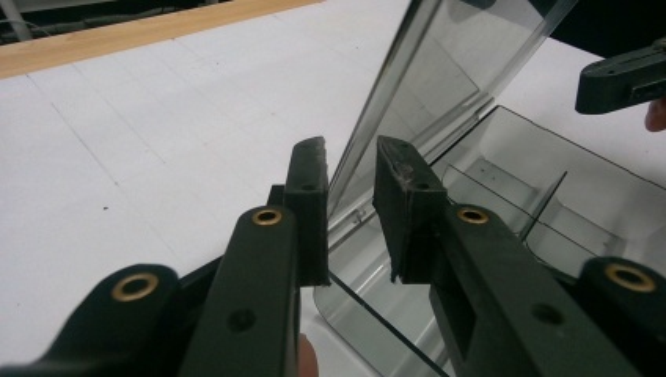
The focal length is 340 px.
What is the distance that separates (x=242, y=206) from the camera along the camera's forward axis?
209 millimetres

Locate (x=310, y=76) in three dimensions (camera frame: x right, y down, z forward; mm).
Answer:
(-22, -107, 323)

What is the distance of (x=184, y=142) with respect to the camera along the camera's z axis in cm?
24.1

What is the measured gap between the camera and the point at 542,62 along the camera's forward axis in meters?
0.429

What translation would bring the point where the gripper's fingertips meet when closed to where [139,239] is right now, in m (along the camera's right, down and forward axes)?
(-0.110, 0.032, 0.077)

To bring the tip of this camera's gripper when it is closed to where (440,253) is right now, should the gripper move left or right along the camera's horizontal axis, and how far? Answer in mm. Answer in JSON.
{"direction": "right", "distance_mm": 19}

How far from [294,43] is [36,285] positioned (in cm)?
30.4

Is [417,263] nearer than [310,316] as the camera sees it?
Yes

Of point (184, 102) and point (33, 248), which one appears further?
point (184, 102)

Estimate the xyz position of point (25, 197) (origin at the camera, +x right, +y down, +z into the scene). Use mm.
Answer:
(-176, 5, 193)

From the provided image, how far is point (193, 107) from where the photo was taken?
10.56 inches

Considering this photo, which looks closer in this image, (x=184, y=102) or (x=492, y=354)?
(x=492, y=354)

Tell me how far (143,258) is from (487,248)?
6.82 inches

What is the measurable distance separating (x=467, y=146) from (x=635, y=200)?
10.7 centimetres

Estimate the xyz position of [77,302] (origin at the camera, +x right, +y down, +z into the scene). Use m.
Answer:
(-0.120, 0.053, 0.158)

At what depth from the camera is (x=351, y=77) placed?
1.087ft

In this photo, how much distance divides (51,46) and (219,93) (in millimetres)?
185

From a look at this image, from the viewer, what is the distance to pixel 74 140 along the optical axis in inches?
8.95

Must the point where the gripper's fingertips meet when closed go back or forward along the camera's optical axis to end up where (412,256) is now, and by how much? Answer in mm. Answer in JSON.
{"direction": "back", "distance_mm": 27}

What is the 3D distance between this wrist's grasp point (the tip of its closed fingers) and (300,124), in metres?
0.172

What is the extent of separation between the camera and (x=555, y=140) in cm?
22.4

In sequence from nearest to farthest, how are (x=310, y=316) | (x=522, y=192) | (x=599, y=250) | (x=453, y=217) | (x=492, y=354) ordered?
(x=492, y=354) → (x=453, y=217) → (x=310, y=316) → (x=599, y=250) → (x=522, y=192)

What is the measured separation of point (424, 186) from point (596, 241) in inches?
8.51

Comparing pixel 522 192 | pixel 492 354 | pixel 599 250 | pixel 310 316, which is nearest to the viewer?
pixel 492 354

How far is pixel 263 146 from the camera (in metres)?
0.248

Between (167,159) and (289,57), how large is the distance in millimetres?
175

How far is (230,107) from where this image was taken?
0.274m
